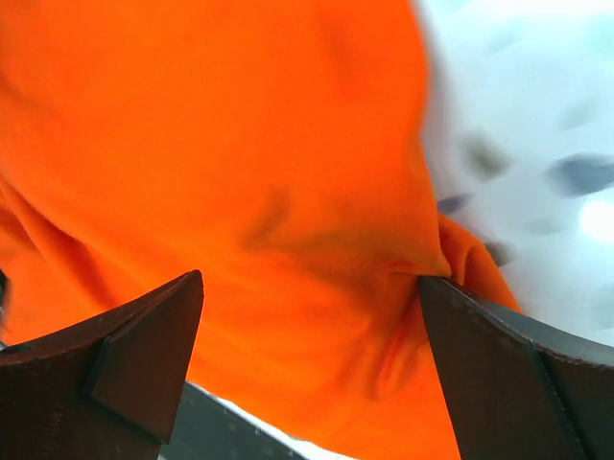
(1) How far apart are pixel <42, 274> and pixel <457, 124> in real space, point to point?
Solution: around 29.3 cm
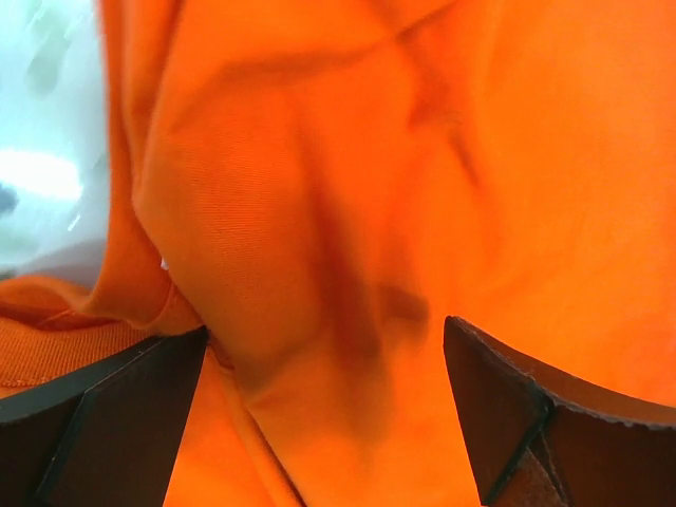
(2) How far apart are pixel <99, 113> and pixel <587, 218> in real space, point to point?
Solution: around 17.7 cm
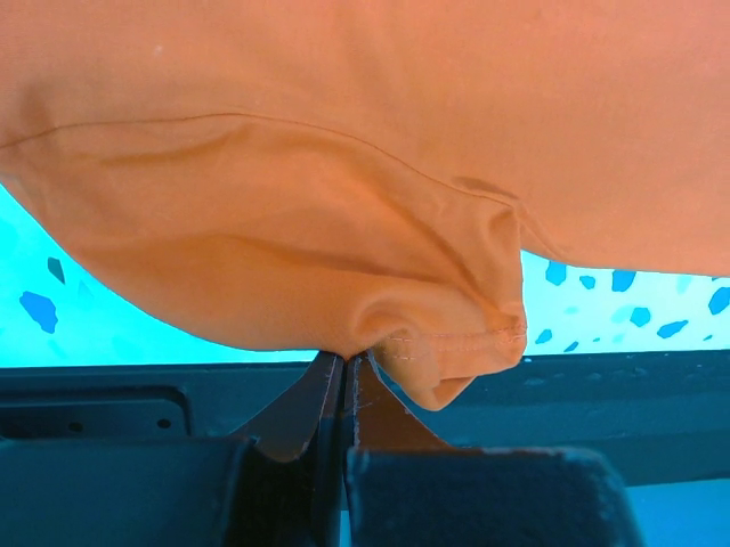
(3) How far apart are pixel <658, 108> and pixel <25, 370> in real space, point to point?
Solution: around 31.4 cm
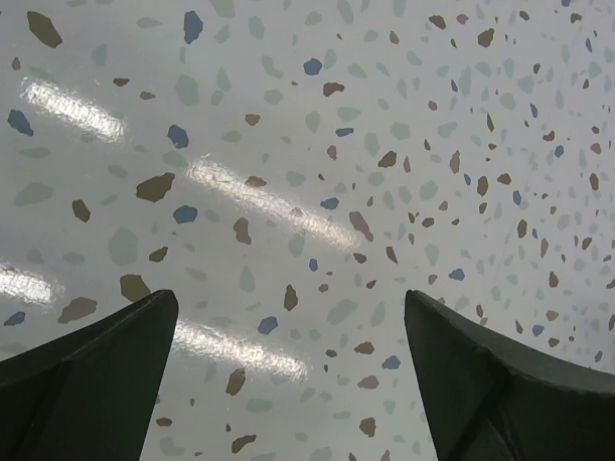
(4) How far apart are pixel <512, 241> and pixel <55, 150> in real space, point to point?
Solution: around 39.4 cm
